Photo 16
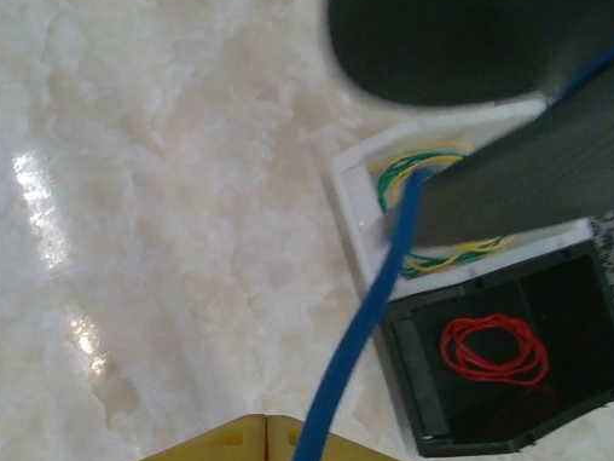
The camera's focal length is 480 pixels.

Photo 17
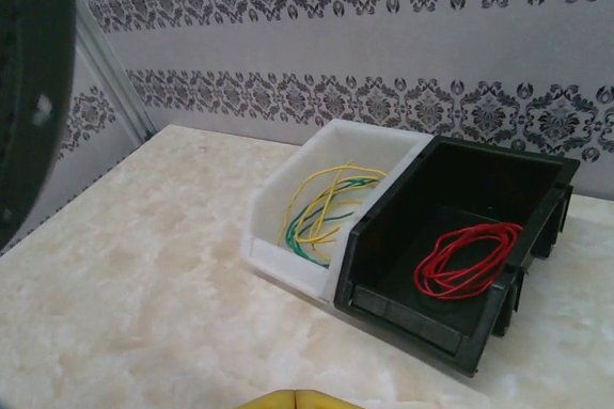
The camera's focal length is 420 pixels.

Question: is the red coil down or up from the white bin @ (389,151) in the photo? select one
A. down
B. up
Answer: A. down

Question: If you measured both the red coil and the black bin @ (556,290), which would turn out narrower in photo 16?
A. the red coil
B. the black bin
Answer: A. the red coil

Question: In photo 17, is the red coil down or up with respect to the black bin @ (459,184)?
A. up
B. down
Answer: B. down

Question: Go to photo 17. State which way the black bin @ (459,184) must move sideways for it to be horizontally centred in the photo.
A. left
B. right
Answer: A. left

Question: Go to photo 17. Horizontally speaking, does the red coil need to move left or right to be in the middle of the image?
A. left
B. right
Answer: A. left

